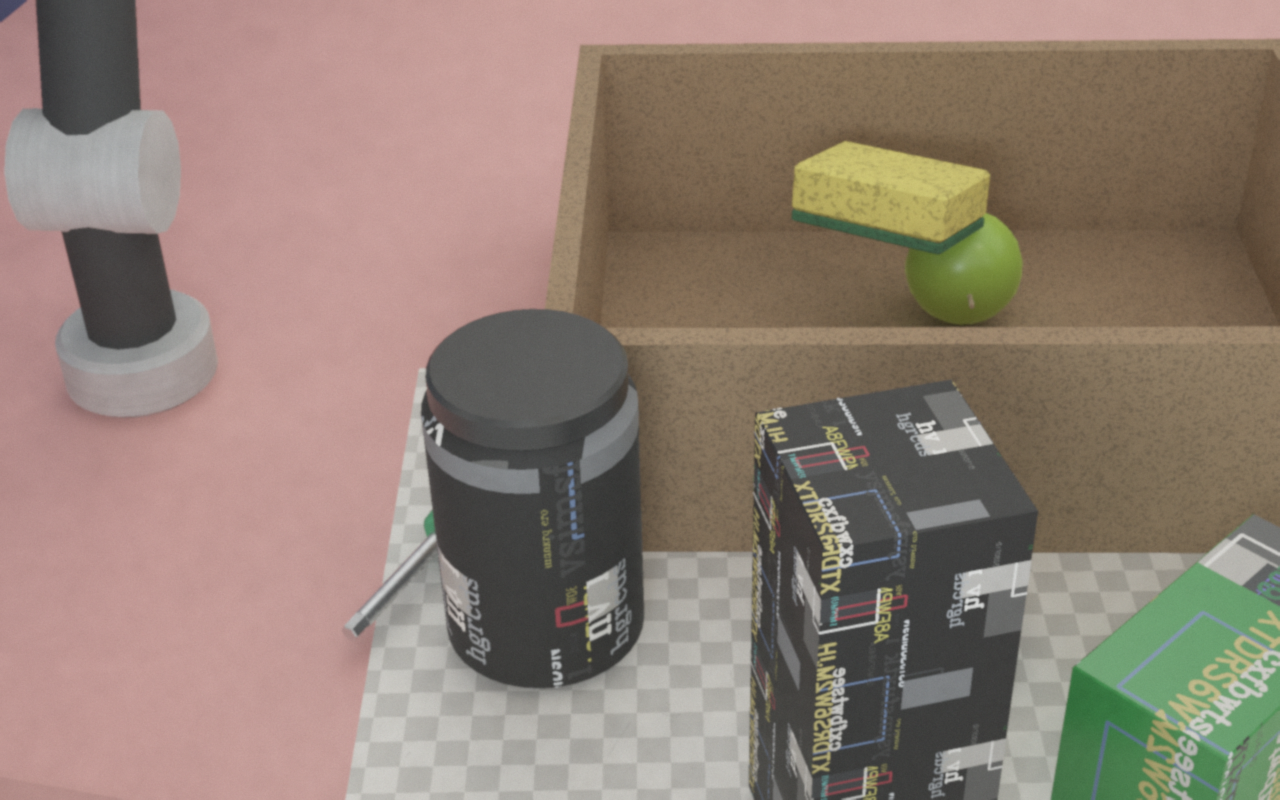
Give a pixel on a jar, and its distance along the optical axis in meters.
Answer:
[536, 496], 0.711 meters

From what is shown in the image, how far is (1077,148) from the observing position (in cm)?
103.9

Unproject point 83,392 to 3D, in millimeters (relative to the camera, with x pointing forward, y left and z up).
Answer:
(942, 292, 4)

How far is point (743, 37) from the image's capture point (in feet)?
4.276

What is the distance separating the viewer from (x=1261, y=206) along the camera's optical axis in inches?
40.11

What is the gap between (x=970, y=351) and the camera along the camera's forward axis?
779 millimetres

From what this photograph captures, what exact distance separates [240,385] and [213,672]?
0.219 metres

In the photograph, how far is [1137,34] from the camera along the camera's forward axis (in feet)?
4.237

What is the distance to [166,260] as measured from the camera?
1076 mm

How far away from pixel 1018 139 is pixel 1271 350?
29.9 cm

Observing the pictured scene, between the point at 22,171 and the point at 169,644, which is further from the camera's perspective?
the point at 22,171

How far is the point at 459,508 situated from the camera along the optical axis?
72.7cm

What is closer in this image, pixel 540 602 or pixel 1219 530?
pixel 540 602

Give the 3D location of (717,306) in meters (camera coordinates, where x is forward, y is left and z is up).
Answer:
(1.015, -0.044, 0.053)

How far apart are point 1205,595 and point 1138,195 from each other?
40.7 cm

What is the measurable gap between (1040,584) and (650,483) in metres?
0.186

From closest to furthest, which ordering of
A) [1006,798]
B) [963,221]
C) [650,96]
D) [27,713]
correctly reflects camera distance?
[1006,798] < [27,713] < [963,221] < [650,96]

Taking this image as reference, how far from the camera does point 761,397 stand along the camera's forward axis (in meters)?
0.797
